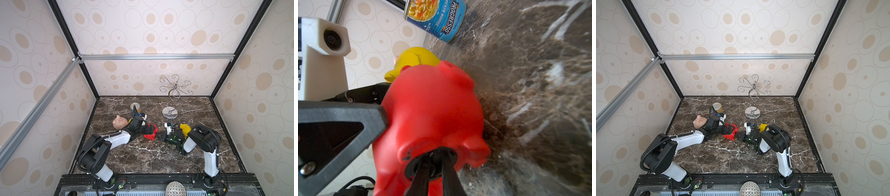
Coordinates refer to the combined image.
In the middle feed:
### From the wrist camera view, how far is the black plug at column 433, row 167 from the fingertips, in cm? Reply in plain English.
From the fingertips, the distance to the black plug at column 433, row 167 comes to 0.7 centimeters.

